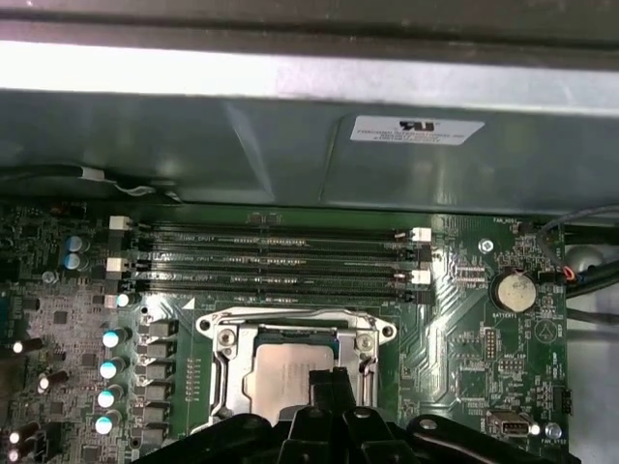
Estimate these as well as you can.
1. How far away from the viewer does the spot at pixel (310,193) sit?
About 17.3 centimeters from the camera.
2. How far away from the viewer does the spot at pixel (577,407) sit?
About 21.1 centimeters from the camera.
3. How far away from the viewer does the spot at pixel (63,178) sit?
About 16.1 centimeters from the camera.
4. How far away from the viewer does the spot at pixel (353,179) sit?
About 14.6 centimeters from the camera.
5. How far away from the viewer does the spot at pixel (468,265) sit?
About 20.3 centimeters from the camera.
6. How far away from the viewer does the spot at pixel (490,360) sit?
About 19.9 centimeters from the camera.
